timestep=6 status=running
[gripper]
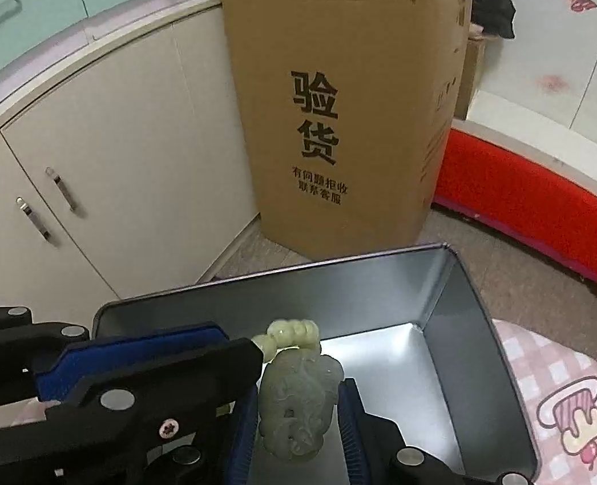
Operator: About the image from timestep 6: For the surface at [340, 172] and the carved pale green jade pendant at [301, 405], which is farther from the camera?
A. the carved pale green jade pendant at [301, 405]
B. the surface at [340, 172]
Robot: B
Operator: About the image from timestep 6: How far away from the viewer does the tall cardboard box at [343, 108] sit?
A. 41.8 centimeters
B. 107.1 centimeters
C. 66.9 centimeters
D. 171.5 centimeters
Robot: C
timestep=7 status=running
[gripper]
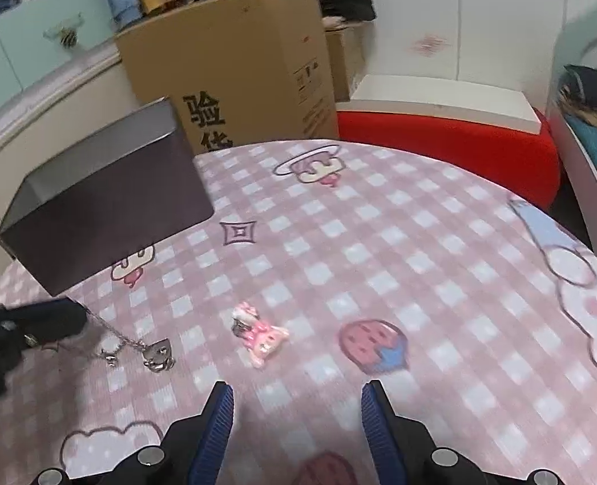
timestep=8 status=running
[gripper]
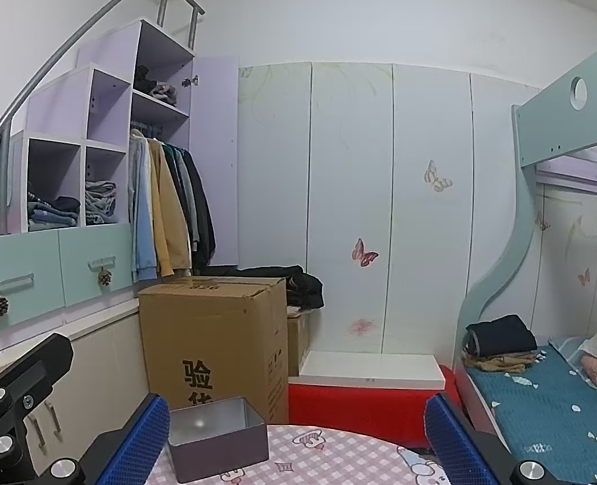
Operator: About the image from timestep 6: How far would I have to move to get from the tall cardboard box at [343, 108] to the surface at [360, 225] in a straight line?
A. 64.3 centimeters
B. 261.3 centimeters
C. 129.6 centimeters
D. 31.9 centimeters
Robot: D
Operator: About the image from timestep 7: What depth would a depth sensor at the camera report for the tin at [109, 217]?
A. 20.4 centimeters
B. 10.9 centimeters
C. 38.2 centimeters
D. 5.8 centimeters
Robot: A
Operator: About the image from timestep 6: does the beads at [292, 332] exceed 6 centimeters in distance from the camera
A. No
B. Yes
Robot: B
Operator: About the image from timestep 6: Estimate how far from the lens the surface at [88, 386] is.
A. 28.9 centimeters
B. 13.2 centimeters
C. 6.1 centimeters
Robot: C
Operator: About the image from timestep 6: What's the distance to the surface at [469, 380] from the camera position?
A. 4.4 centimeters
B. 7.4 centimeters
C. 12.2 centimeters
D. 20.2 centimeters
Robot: C
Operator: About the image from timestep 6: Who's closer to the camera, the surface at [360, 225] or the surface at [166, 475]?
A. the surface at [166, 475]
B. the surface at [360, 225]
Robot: A
